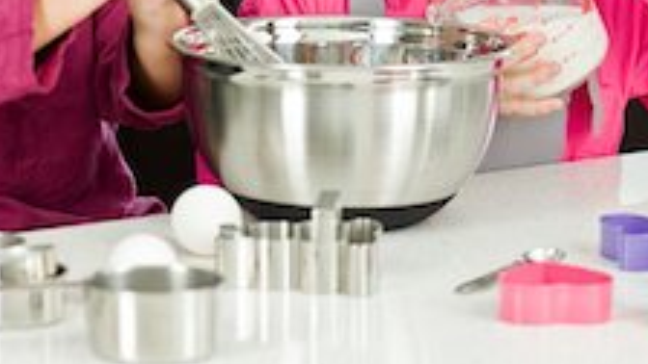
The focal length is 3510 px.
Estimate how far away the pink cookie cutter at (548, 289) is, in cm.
227.3
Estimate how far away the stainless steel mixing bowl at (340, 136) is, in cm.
243.3
